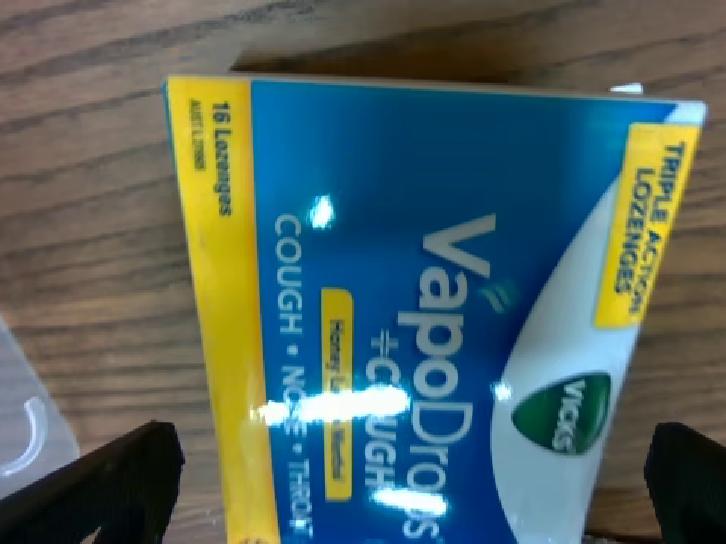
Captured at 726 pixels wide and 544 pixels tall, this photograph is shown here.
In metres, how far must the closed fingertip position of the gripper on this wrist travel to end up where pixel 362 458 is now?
0.009

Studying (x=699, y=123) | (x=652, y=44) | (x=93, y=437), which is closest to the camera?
(x=699, y=123)

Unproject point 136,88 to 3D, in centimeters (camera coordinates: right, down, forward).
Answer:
(-4.5, -3.7, 10.2)

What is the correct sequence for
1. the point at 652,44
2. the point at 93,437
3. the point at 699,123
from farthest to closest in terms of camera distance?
1. the point at 93,437
2. the point at 652,44
3. the point at 699,123

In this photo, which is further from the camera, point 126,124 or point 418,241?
point 126,124

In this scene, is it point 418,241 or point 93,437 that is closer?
point 418,241

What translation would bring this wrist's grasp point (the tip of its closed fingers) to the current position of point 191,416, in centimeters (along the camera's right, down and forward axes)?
(-5.4, 0.5, 4.3)

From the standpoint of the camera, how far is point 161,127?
10.5cm

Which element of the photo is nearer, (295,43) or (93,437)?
(295,43)

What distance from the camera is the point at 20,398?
13.7cm

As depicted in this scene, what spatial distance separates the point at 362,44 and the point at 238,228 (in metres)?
0.045

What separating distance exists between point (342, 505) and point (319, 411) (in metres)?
0.024

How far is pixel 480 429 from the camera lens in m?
0.091

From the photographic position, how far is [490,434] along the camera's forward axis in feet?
0.299

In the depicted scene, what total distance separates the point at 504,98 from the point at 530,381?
0.160 feet

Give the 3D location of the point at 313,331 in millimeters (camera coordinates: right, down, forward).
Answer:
(-8, 10, 85)

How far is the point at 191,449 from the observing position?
0.467 feet

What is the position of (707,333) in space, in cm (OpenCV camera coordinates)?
(8.7, 1.6, 11.6)

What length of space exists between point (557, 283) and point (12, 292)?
124 millimetres

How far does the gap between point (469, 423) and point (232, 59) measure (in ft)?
0.275

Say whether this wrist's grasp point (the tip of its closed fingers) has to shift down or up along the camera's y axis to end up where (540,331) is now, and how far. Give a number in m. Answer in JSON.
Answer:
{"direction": "up", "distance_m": 0.024}

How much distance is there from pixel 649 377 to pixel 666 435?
44 mm

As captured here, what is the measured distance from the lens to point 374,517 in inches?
4.03

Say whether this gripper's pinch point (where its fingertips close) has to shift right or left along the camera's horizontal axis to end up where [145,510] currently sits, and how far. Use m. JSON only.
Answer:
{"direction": "left", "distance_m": 0.046}

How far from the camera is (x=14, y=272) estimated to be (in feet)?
0.399

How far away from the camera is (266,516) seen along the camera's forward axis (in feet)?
0.340

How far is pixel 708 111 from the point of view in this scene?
94mm
